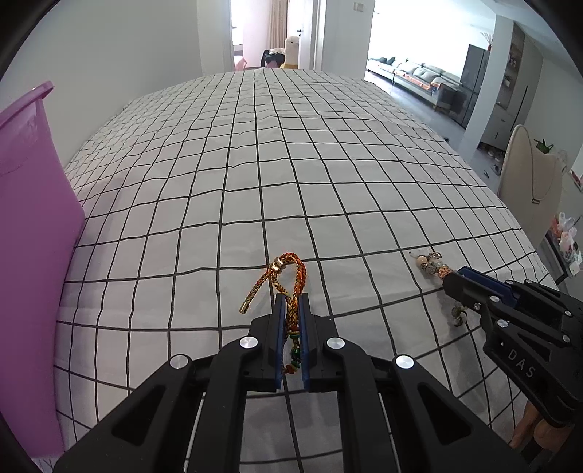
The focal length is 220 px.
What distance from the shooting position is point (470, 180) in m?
0.28

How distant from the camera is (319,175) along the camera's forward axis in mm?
244

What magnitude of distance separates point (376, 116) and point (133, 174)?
0.46m

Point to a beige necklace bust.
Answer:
(528, 171)

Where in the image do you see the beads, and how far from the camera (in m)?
(432, 264), 0.162 m

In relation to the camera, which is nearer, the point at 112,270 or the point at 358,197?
the point at 112,270

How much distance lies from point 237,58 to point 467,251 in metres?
4.98

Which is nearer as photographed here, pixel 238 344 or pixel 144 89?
pixel 238 344

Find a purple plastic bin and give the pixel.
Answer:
(29, 175)

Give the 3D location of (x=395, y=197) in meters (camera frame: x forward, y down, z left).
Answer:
(0.229, -0.052, -0.117)

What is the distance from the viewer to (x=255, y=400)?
113 millimetres

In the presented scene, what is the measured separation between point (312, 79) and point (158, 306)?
73.2cm

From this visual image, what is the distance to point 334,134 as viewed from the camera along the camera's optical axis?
0.31m

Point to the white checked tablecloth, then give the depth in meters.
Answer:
(273, 164), 0.254 meters

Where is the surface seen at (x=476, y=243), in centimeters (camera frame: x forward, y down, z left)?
(19.4, 0.0, -21.5)

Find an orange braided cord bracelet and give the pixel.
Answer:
(288, 273)

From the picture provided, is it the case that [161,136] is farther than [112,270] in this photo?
Yes

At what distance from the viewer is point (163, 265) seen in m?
0.17

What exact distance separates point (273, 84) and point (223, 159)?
42.9 cm

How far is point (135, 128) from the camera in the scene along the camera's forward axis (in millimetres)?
366

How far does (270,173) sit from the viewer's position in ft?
0.80

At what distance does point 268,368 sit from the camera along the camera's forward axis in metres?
0.07
